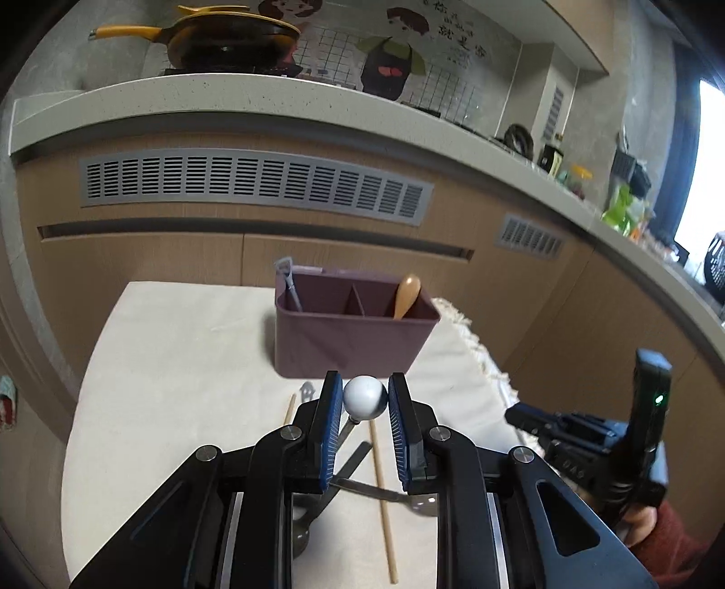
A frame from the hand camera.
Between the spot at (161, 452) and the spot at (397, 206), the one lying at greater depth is the spot at (397, 206).
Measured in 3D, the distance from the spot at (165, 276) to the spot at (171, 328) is twelve centimetres.
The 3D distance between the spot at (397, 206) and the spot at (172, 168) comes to thirty-five centimetres.
